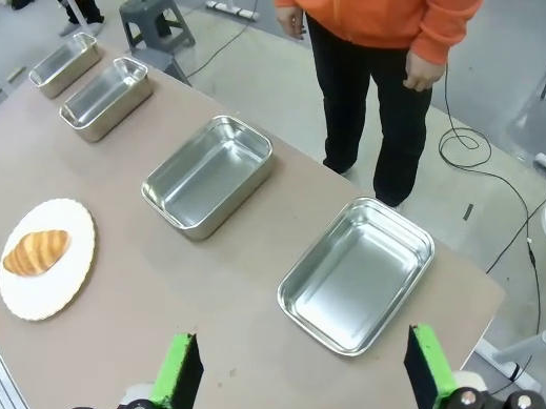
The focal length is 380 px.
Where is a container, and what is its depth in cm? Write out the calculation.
Position in the image: (347, 287)
Edge pixels: (310, 332), (405, 218)
Apparent size = √((405 - 310)² + (332 - 218)²) = 148 px
Actual size ≈ 18.6 cm
Distance from the camera = focal length × actual size / apparent size = 380 × 18.6 / 148 = 47.8 cm
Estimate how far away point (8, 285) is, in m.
0.540
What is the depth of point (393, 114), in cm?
101.6
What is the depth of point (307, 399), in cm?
43.3
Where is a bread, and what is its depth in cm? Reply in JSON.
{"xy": [38, 250], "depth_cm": 52.8}
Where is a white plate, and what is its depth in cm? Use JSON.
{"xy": [34, 298], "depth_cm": 52.4}
